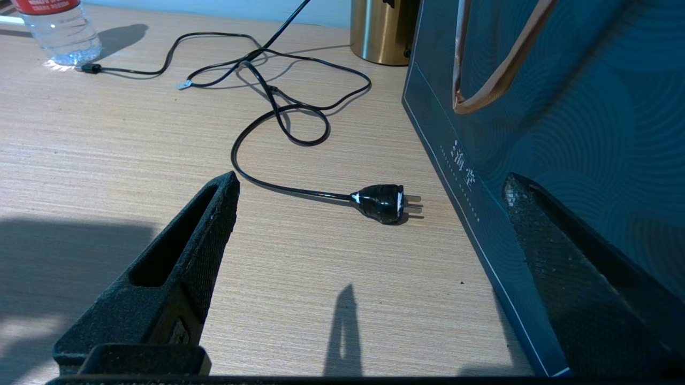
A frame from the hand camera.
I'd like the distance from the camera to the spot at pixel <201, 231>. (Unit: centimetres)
about 8.8 centimetres
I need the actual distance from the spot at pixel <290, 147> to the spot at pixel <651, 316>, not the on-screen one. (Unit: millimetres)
about 326 millimetres
